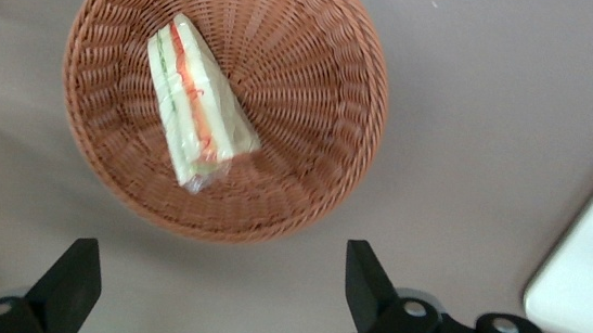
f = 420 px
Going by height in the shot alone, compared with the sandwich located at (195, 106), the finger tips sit lower.
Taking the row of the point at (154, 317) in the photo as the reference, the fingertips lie above it.
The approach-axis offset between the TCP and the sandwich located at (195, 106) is 18cm.
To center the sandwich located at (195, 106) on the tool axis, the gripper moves 4cm left and 3cm up.
